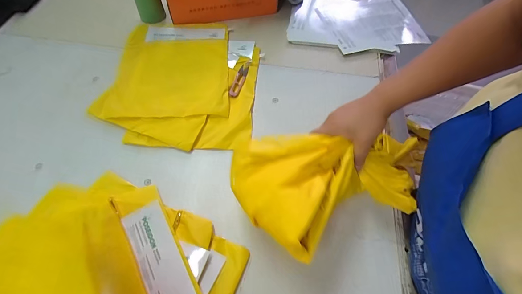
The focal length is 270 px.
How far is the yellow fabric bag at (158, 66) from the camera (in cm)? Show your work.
Opposite edges: (88, 108), (228, 106)
Real span ≈ 34.3 cm
Span in the image = sqrt((228 - 88)^2 + (108 - 106)^2) = 140 px
Depth = focal length * real span / span in the image = 270 * 34.3 / 140 = 66.2 cm
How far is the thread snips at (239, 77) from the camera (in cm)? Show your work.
Opposite edges: (248, 61), (231, 97)
Real span ≈ 9.6 cm
Span in the image = sqrt((248 - 231)^2 + (97 - 61)^2) = 40 px
Depth = focal length * real span / span in the image = 270 * 9.6 / 40 = 64.8 cm
